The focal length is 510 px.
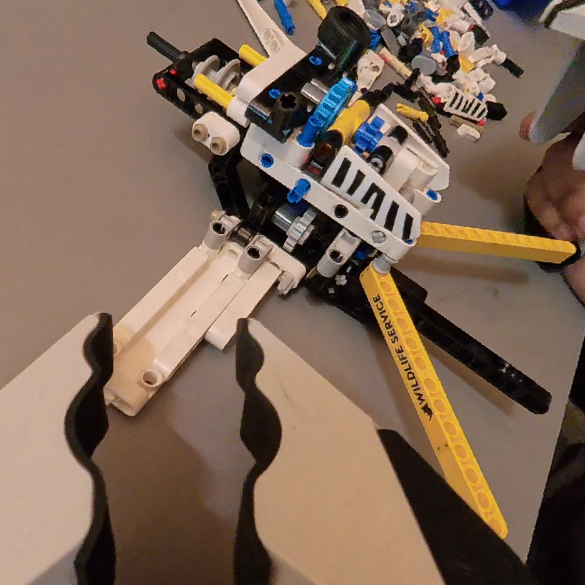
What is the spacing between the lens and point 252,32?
0.301 meters

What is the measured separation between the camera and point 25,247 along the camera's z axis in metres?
0.160

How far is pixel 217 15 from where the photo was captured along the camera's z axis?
0.950 ft

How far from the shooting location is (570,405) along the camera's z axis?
0.397 m

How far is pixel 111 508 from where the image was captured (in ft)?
0.440

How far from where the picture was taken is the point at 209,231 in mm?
191

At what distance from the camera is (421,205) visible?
218 mm

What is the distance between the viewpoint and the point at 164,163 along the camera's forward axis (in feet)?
0.709

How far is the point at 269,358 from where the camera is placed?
11.6 cm
